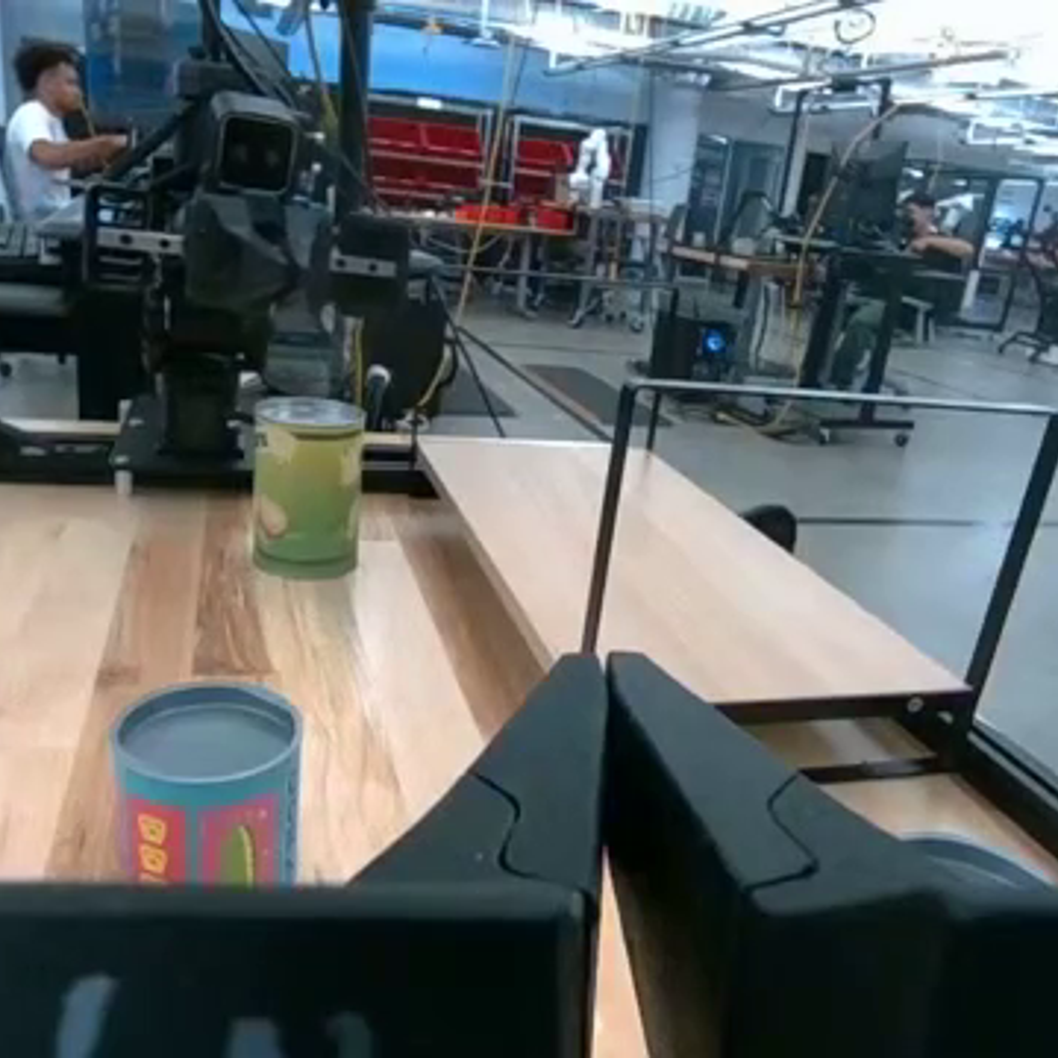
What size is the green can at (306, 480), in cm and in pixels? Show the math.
True span ≈ 11.1 cm
Edge pixels: (302, 578), (311, 399)
Span in the image = sqrt((311 - 302)^2 + (578 - 399)^2) = 179 px
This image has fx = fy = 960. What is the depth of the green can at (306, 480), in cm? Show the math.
Depth = focal length * true span / span in the image = 960 * 11.1 / 179 = 59.5 cm
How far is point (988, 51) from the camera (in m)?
4.397
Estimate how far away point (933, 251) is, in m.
4.618
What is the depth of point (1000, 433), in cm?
506.5
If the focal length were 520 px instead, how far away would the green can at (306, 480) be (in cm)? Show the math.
Depth = focal length * true span / span in the image = 520 * 11.1 / 179 = 32.2 cm
